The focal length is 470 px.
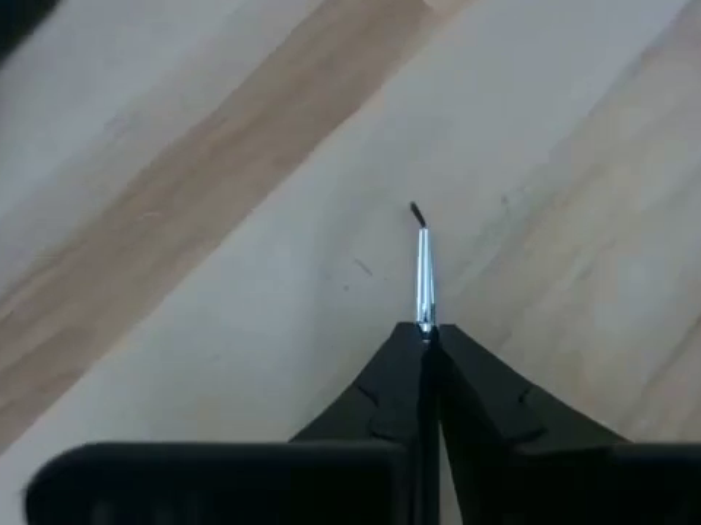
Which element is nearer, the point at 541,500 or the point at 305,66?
the point at 541,500

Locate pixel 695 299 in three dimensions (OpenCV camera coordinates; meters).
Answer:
(0.081, 0.009, 0.104)

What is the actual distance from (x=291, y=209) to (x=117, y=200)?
0.040m

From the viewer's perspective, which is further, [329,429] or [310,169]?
[310,169]

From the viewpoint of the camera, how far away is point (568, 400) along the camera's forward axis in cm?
10.2

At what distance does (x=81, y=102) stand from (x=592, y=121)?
0.124m

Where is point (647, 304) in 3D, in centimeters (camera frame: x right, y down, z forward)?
(6.9, 1.0, 10.5)

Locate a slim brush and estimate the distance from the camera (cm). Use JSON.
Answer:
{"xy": [424, 270], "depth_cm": 10.8}

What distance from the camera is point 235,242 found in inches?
4.36

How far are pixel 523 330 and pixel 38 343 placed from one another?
10.8cm

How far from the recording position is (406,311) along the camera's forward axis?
107mm

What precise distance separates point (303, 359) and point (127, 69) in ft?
0.270

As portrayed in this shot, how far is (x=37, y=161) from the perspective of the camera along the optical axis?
0.380 ft

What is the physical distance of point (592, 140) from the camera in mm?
112

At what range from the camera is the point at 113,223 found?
11.3cm

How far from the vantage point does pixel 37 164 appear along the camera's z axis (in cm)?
11.6

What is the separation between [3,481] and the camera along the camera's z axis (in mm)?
104
